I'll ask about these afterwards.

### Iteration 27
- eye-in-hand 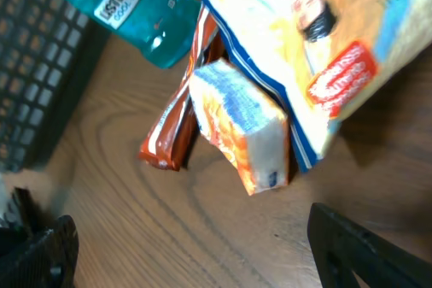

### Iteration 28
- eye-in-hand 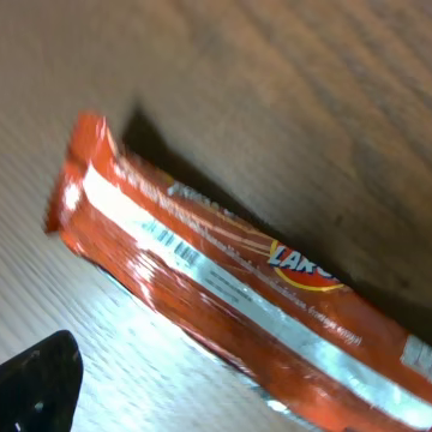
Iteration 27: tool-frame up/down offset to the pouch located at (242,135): Up: 18mm
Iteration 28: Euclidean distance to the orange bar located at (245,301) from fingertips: 42mm
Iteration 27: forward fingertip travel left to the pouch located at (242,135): 42mm
